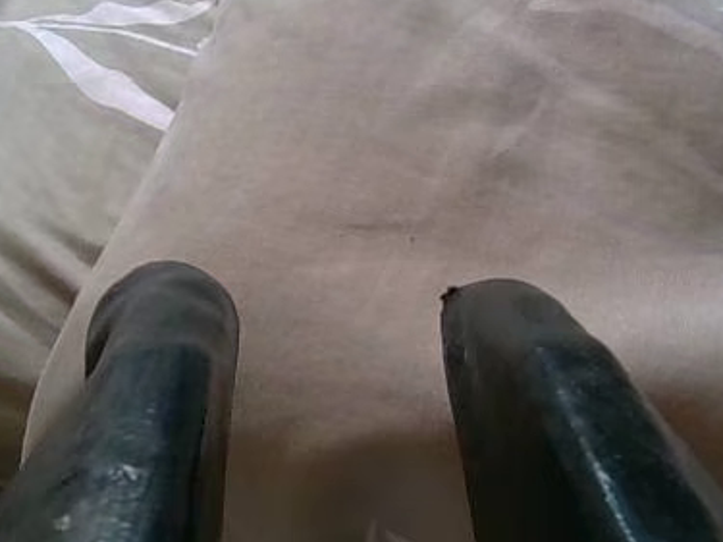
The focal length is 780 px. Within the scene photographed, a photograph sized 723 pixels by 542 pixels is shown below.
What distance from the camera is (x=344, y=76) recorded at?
15.6cm

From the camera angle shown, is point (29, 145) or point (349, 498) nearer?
point (349, 498)

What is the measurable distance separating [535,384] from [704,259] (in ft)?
0.278

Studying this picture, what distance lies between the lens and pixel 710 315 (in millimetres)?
137

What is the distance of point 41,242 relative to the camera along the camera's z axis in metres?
0.254

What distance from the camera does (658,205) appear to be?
0.478 feet

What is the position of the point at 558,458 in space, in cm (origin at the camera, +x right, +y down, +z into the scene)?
(1.7, 1.6, 6.6)

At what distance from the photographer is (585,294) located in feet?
0.468

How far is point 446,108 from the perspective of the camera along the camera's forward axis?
15.2 centimetres

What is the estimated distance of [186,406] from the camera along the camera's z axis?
0.065 m

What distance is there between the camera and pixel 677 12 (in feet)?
0.497

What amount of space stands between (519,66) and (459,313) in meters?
0.063

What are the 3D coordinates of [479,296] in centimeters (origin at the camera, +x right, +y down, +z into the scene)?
(1.7, 0.4, 11.3)

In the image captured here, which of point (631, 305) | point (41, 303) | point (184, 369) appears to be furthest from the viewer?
point (41, 303)

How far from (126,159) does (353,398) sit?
157 mm

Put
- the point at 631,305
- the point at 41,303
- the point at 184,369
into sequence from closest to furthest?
the point at 184,369, the point at 631,305, the point at 41,303

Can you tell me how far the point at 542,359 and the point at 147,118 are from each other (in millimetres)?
222

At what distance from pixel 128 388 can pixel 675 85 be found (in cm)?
12.4

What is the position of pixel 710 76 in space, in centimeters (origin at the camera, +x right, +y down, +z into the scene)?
(6.6, -3.7, 14.9)

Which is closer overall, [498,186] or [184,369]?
[184,369]

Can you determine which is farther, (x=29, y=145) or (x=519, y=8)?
(x=29, y=145)

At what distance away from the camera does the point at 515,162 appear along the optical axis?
0.148 m

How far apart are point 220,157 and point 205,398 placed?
0.307 feet
